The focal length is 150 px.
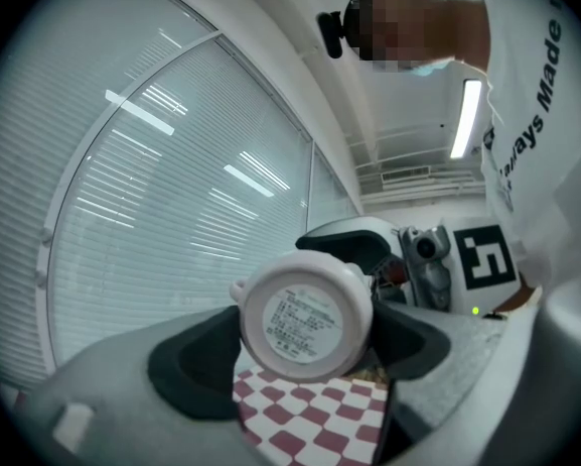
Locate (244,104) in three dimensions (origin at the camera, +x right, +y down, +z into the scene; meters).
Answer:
(-0.282, -0.751, 0.719)

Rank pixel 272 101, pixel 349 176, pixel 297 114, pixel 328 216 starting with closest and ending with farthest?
pixel 272 101
pixel 297 114
pixel 328 216
pixel 349 176

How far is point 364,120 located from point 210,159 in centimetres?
266.7

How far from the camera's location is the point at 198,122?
0.515 meters

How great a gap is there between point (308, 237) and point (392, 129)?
3244 millimetres

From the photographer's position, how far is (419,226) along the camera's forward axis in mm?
2835

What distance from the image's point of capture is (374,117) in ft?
6.474

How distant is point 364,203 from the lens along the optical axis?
3352mm

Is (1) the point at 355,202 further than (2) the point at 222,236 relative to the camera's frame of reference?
Yes

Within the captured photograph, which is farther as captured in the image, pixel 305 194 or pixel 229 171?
pixel 305 194

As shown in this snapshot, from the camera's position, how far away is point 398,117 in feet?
6.034

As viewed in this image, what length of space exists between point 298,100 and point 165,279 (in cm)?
174.1

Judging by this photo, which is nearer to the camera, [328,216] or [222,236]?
[222,236]

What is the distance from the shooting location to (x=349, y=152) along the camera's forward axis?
2.830 m

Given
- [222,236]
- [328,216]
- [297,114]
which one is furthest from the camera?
[328,216]

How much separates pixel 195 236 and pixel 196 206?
114mm

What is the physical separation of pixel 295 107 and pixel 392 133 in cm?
219.3

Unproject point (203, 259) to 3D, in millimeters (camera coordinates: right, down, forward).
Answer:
(-329, 101, 535)

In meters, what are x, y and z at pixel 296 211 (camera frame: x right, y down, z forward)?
(0.043, -0.156, 1.084)

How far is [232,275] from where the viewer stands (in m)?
0.627

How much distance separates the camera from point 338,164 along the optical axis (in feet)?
6.705

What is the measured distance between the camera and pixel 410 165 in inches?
107.14

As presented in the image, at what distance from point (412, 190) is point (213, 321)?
12.459 ft
